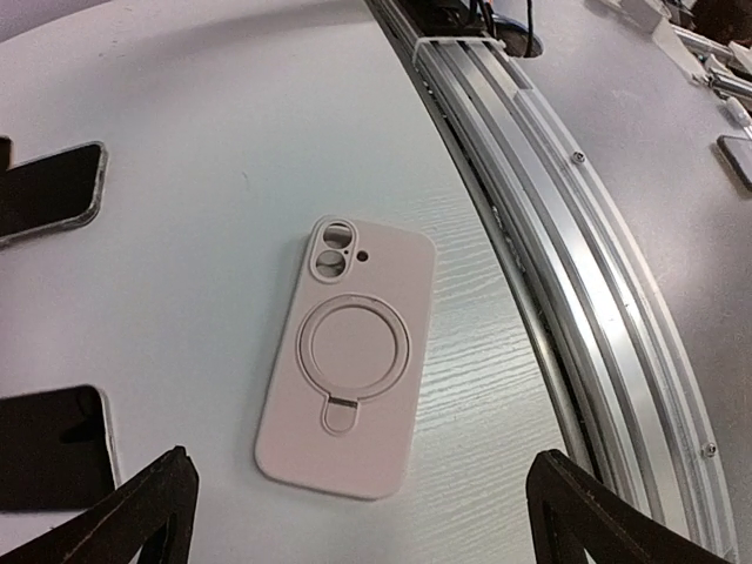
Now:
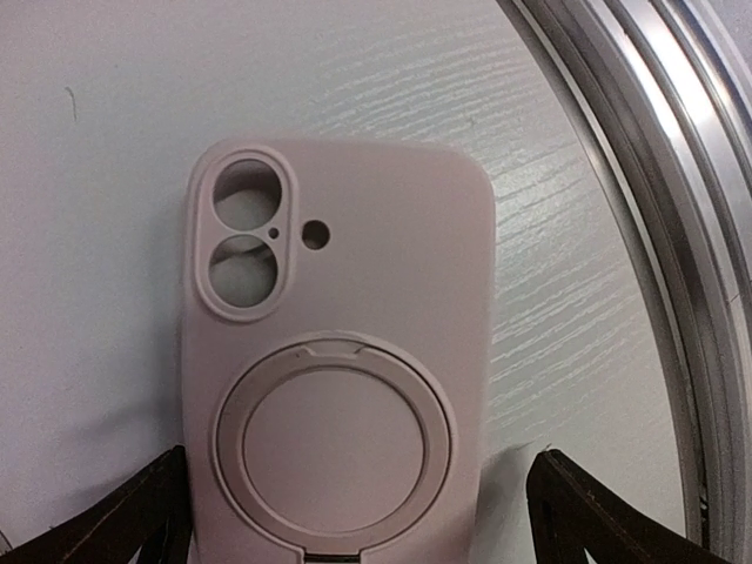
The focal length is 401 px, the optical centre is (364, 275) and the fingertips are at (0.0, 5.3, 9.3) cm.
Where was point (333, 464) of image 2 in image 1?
[354, 349]
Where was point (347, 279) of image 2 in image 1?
[372, 273]
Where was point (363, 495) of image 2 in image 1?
[364, 367]
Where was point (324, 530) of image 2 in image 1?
[342, 384]
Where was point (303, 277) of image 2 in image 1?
[355, 270]
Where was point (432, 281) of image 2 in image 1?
[406, 280]
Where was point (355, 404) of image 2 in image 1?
[368, 322]
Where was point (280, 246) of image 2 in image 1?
[348, 257]
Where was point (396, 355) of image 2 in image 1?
[389, 306]
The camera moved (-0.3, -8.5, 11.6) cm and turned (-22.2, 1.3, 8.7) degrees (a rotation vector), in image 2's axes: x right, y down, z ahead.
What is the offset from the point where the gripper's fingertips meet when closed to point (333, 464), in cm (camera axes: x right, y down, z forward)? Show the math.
In image 1: (354, 349)
Lens distortion: large, but it mostly cancels out here
Without the rotation = (354, 349) rotated by (22.2, -1.3, -8.7) degrees = (344, 194)
Parallax in y = 194 - 464 = -270 px
Pixels from centre = 194 - 275 = -81 px
Depth = (focal length * move down - pixels from centre * move ahead) / parallax = (401 * (-8.5) - (-81) * 11.6) / (-270) = (-3408.5 - (-939.6)) / (-270) = -2468.9 / (-270) = 9.1 cm
Right of the camera: about -0.8 cm
Down from the camera: about 4.7 cm
Offset = (right, down, depth) - fingertips = (-0.8, 4.7, 9.1) - (0.0, 5.3, 9.3) = (-0.8, -0.6, -0.2) cm
Between the fingers? yes
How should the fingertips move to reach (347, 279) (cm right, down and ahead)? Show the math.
In image 1: (372, 273)
Lens distortion: small
Without the rotation = (372, 273) rotated by (22.2, -1.3, -8.7) degrees = (350, 109)
Parallax in y = 109 - 279 = -170 px
Pixels from centre = 109 - 275 = -166 px
Depth = (focal length * move down - pixels from centre * move ahead) / parallax = (401 * (-8.5) - (-166) * 11.6) / (-170) = (-3408.5 - (-1925.6)) / (-170) = -1482.9 / (-170) = 8.7 cm
Right of the camera = (x - centre x) * depth / focal length = (347 - 364) * 8.7 / 401 = -0.4 cm
Down from the camera = (y - centre y) * depth / focal length = (279 - 275) * 8.7 / 401 = 0.1 cm
Offset = (right, down, depth) - fingertips = (-0.4, 0.1, 8.7) - (0.0, 5.3, 9.3) = (-0.4, -5.2, -0.6) cm
Between the fingers? no
